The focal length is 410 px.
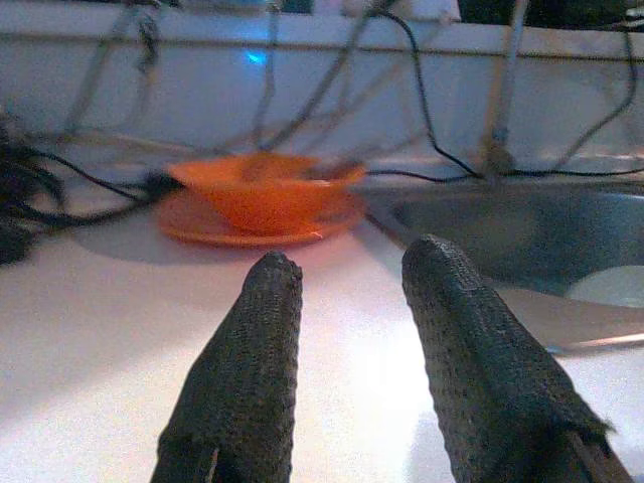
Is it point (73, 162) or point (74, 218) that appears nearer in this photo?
point (74, 218)

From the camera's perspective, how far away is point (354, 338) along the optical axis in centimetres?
24.9

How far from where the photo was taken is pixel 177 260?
35.4cm

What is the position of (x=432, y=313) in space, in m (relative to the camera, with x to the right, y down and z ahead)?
(0.022, 0.014, 0.083)

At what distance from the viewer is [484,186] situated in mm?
657

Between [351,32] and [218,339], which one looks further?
[351,32]

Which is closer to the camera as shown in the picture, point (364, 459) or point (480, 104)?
point (364, 459)

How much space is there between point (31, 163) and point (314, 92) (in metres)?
0.379

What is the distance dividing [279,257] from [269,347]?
0.034 meters

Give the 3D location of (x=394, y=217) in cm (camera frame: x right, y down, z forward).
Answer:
(9.5, -3.5, 53.4)

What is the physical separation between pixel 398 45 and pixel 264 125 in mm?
224

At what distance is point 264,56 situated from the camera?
554 mm

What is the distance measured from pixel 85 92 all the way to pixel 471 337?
1.993 ft

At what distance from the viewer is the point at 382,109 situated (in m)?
0.620

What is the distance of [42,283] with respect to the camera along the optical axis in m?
0.316

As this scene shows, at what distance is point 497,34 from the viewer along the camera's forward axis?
60.5 cm

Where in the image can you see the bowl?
(259, 191)

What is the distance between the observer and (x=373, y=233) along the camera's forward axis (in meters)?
0.431
